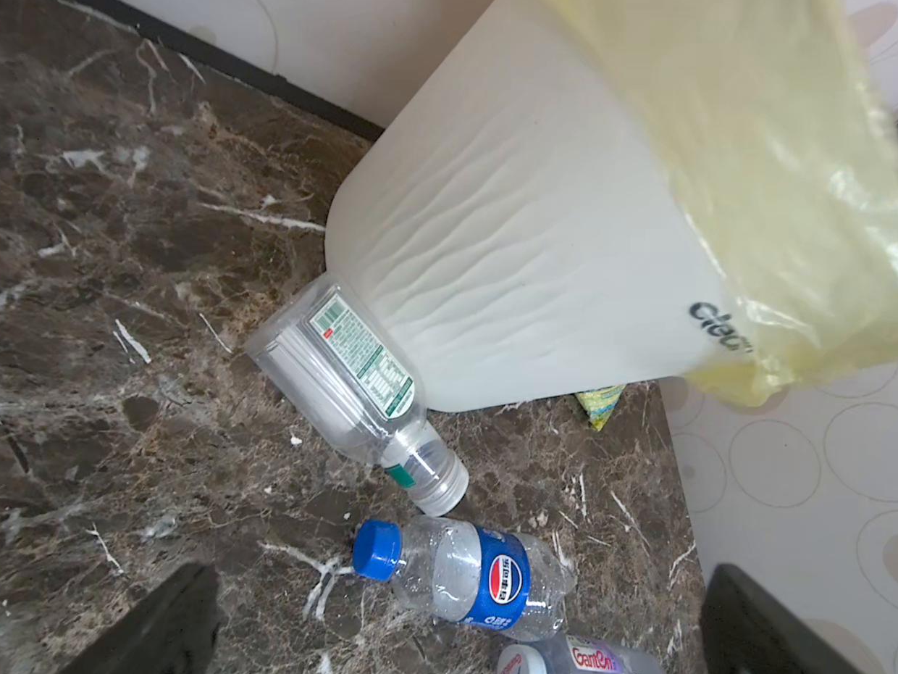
the green-white label @ (350,338) axial distance ahead of gripper (millimeters) ... 186
the green-white label @ (350,338) left or right of hand ... left
